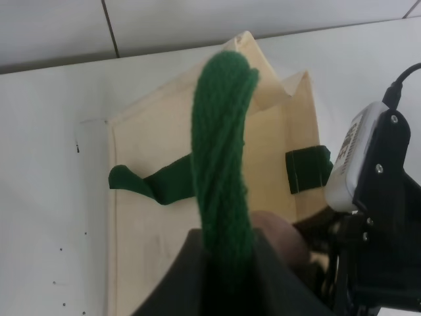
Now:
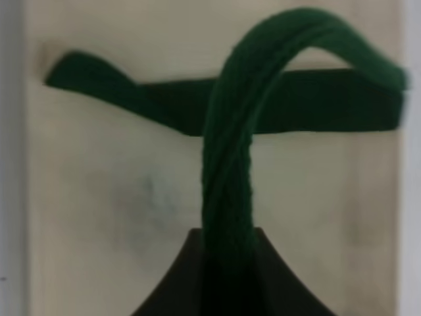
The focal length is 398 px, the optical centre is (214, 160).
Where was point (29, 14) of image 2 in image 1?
[107, 134]
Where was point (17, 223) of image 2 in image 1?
[87, 272]
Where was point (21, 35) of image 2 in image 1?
[101, 146]
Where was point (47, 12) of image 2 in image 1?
[118, 133]
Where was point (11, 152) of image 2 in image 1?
[88, 221]
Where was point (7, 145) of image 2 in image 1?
[86, 216]
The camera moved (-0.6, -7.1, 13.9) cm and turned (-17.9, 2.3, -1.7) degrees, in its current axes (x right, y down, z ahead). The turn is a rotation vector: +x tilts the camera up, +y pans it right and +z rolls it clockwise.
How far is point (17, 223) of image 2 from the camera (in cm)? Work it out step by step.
In image 1: (87, 272)
Lens distortion: small
Corrected for the turn = (87, 272) rotated by (17.9, -2.3, 1.7) degrees = (73, 142)
Shift in y = 142 − 223 = -81 px
Pixels from centre = 142 − 160 = -18 px
Depth = (focal length × move down − pixels from centre × move ahead) / shift = (398 × (-7.1) − (-18) × 13.9) / (-81) = (-2825.8 − (-250.2)) / (-81) = -2575.6 / (-81) = 31.8 cm
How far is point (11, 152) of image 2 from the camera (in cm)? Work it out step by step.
In image 1: (88, 221)
Lens distortion: small
Corrected for the turn = (88, 221) rotated by (17.9, -2.3, 1.7) degrees = (70, 92)
Shift in y = 92 − 152 = -60 px
Pixels from centre = 92 − 160 = -68 px
Depth = (focal length × move down − pixels from centre × move ahead) / shift = (398 × (-7.1) − (-68) × 13.9) / (-60) = (-2825.8 − (-945.2)) / (-60) = -1880.6 / (-60) = 31.3 cm
